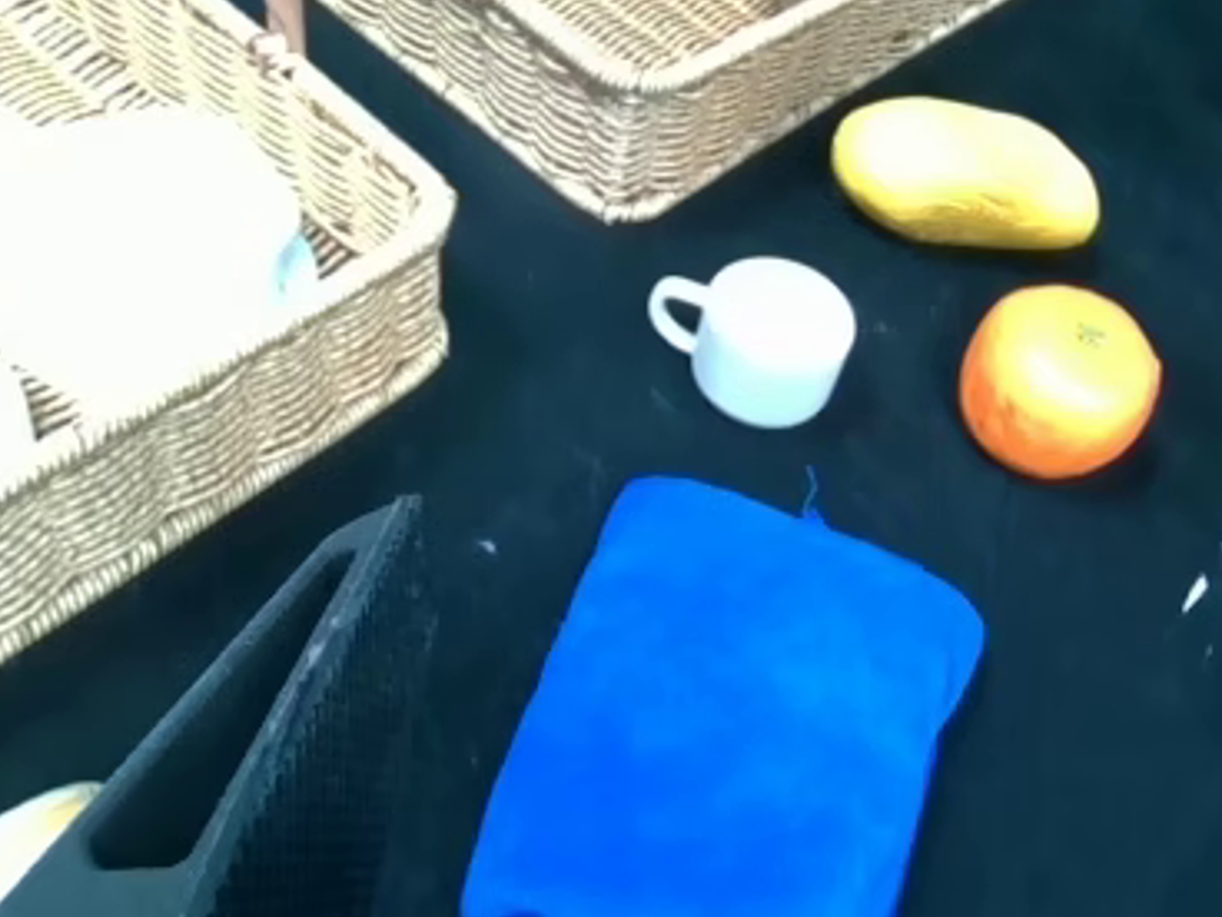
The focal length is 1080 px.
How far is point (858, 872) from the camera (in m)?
0.282
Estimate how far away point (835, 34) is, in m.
0.481
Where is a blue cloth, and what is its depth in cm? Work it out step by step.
Position in the image: (702, 818)
Edge pixels: (540, 690), (918, 817)
Size in pixels = sqrt((918 - 540)^2 + (817 - 690)^2) = 399 px
Actual size: about 11.4 cm
Distance from the camera = focal length * actual size / size in pixels = 1080 * 11.4 / 399 = 30.9 cm
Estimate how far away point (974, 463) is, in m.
0.422
